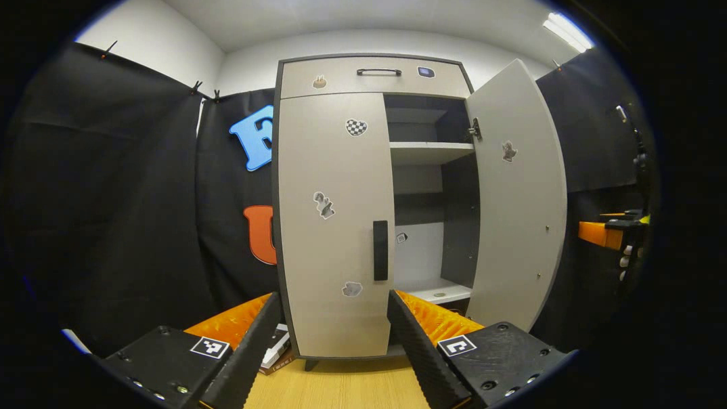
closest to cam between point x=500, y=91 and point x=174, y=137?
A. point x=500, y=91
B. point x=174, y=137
A. point x=500, y=91
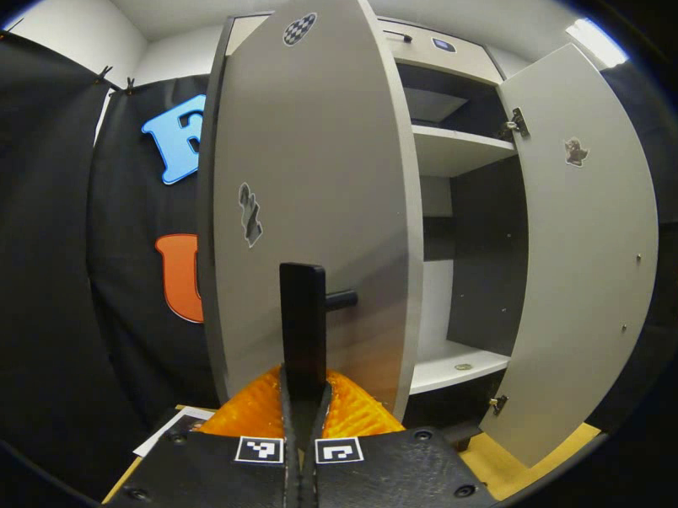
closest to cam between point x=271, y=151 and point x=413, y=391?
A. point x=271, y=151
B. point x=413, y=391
A. point x=271, y=151
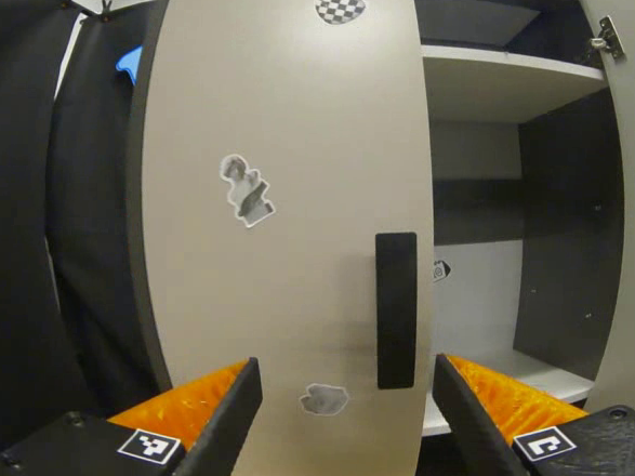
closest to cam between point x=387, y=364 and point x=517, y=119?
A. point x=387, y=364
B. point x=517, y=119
A. point x=387, y=364
